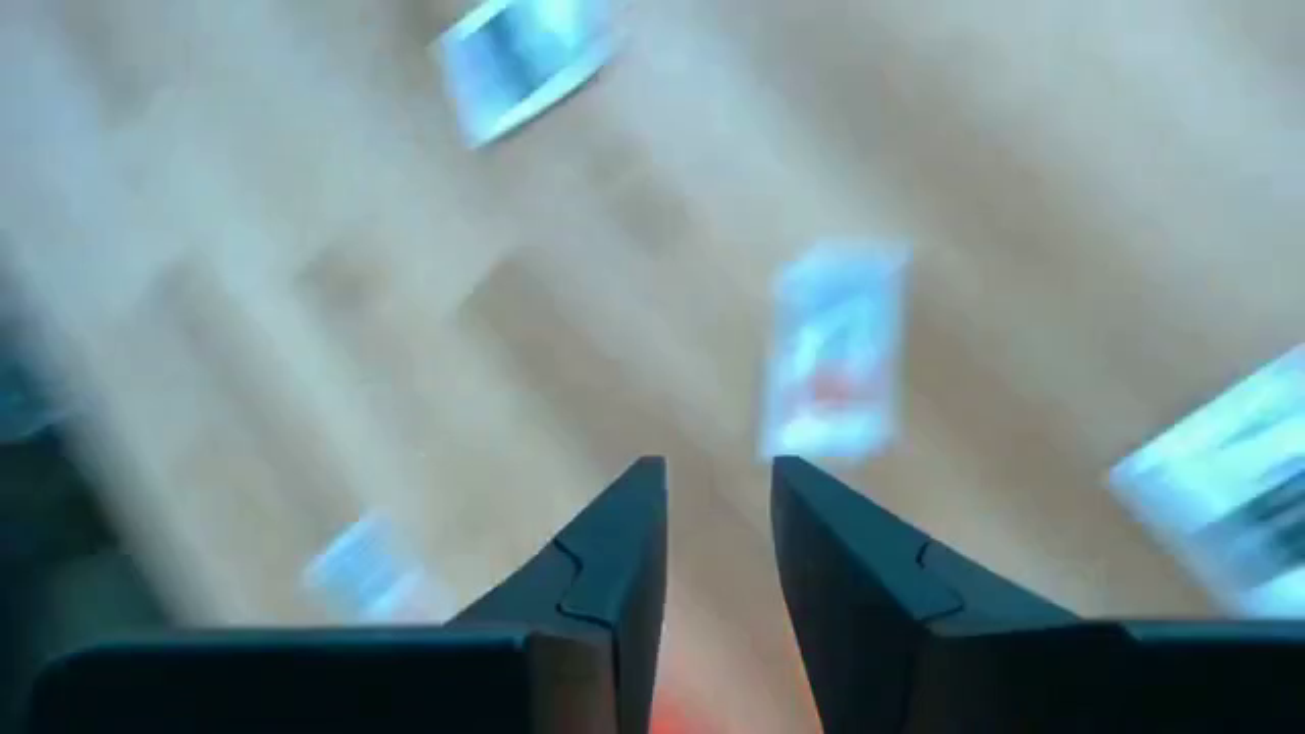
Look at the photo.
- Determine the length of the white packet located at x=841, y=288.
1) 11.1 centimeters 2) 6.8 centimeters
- 2
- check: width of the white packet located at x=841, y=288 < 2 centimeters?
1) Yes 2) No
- 2
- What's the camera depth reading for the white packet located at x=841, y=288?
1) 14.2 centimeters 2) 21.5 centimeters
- 2
